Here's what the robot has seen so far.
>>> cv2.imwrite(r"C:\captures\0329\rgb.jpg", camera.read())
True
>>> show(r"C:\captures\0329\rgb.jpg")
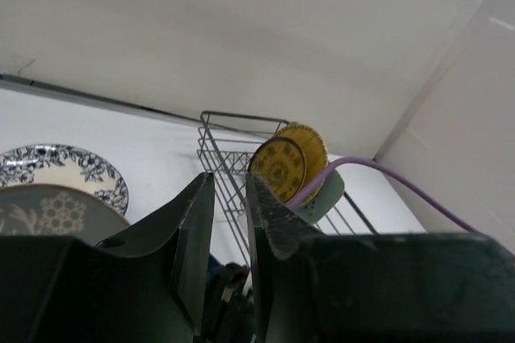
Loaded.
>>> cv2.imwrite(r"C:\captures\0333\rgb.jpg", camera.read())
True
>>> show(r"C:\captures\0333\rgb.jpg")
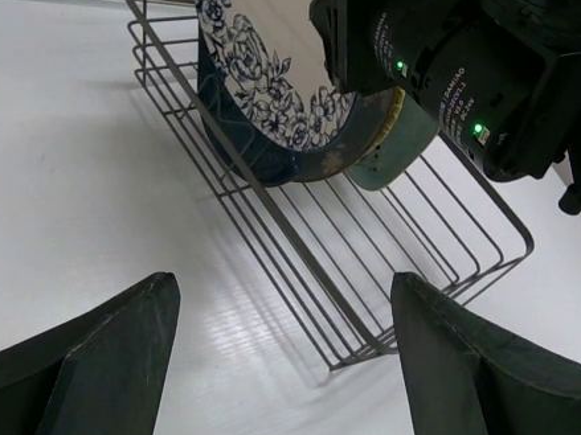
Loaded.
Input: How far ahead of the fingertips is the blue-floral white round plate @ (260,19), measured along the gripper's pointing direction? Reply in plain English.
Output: 29.7 centimetres along the approach axis.
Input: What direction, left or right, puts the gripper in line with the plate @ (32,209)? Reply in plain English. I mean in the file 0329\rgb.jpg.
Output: Hmm, left.
